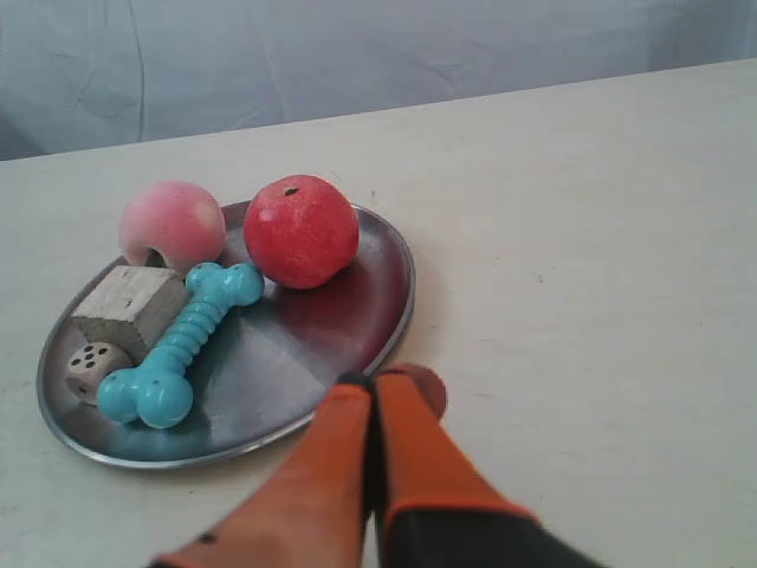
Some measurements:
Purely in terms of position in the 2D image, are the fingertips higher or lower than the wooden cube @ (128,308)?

lower

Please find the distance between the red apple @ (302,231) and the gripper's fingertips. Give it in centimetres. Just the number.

27.7

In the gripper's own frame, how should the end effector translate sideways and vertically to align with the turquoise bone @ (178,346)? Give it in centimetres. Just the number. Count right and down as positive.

[-12.3, 10.9]

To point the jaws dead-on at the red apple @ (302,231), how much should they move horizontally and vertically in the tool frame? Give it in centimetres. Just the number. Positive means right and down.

[-4.6, 4.6]

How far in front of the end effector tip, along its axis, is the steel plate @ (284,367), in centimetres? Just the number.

22.4

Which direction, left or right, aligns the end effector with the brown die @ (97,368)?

left

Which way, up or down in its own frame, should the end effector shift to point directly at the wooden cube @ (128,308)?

down

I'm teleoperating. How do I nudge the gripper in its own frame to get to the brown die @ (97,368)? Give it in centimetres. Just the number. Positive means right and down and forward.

[-16.9, 11.7, 21.6]

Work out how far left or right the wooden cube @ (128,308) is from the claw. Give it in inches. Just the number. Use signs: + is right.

-6.1

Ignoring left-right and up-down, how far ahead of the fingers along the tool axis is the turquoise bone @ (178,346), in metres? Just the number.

0.229

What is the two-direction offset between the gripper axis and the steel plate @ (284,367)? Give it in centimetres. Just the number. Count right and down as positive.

[-5.6, 12.2]

